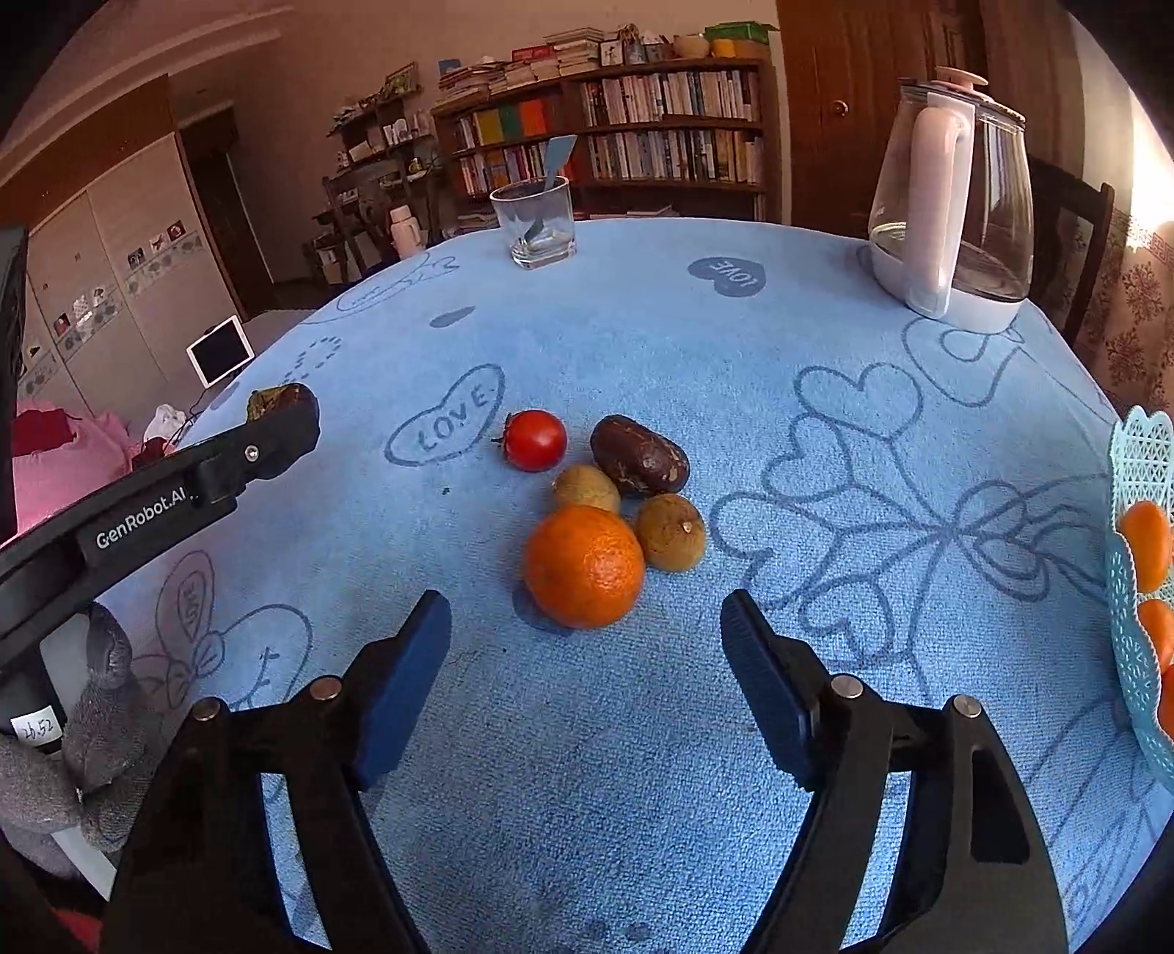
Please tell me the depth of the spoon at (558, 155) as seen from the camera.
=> It's roughly 11.4 inches from the lens.
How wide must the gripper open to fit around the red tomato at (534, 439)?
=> That'd be about 1.1 inches.
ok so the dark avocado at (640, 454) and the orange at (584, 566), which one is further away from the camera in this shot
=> The dark avocado sits farther back.
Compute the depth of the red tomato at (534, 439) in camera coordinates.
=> The depth is 7.5 inches.
